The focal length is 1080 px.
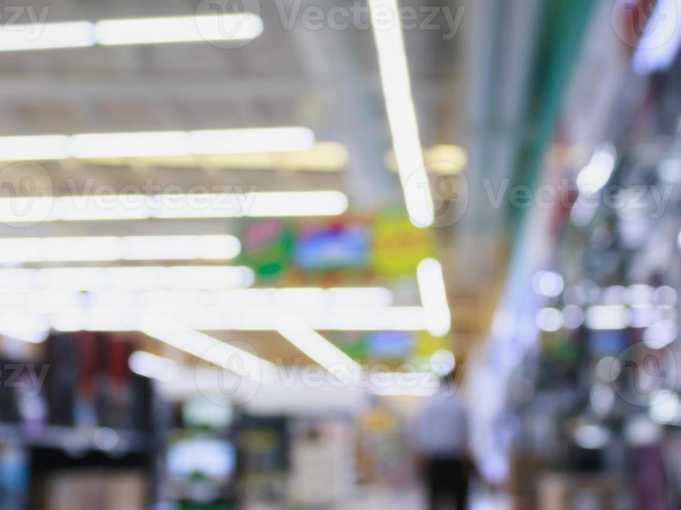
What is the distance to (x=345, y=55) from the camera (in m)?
8.37

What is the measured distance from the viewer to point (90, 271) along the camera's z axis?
18.1 metres

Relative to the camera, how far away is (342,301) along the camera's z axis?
18706 mm

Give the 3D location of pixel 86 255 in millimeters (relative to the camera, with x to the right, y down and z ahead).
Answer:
(-3979, 2, 16709)

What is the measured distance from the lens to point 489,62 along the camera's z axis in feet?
28.5

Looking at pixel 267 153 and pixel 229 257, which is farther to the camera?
pixel 229 257

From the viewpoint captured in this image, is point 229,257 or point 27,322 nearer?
point 229,257

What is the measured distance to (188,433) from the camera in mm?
13521

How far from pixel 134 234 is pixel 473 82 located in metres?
7.86

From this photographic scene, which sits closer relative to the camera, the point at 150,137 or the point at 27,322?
the point at 150,137

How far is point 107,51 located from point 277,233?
2504 millimetres

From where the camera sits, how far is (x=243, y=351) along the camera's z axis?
32503mm

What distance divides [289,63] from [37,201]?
5.22m

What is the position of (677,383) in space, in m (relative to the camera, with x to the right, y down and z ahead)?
(1.17, 0.45, 3.85)

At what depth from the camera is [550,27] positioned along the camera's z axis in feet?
30.2

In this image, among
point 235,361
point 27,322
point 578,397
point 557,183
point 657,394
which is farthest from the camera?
point 235,361

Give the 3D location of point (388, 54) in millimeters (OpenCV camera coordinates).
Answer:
(339, -1432, 7666)

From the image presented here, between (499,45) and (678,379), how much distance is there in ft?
16.5

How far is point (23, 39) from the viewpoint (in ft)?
27.4

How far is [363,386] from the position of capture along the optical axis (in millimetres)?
21608

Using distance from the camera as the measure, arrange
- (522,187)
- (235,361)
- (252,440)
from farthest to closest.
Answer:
(235,361)
(252,440)
(522,187)

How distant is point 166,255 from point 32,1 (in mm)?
8271

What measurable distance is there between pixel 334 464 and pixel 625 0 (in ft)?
55.8
